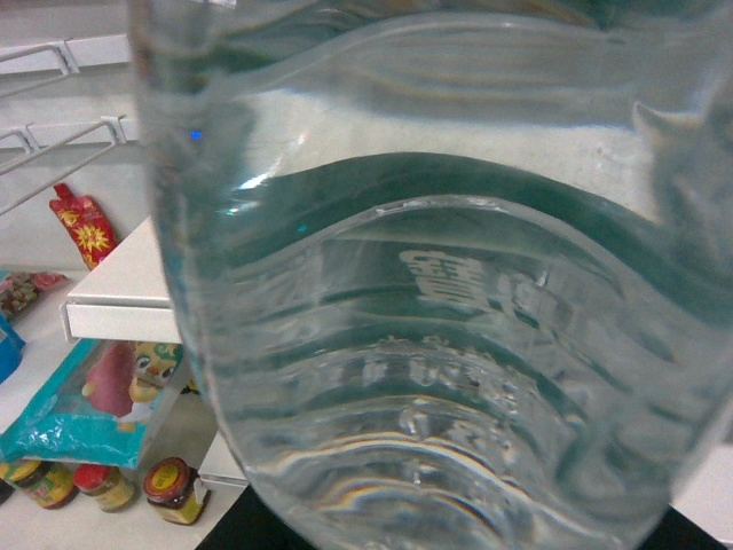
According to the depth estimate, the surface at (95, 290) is 37.3 cm from the camera.
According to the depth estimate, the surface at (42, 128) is 63.3 cm from the camera.
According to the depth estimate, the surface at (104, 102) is 61.8 cm from the camera.
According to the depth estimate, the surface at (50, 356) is 67.2 cm from the camera.
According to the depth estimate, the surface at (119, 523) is 75.8 cm from the camera.
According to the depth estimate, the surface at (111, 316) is 36.2 cm from the camera.
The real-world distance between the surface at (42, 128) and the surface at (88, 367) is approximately 34.1 cm.
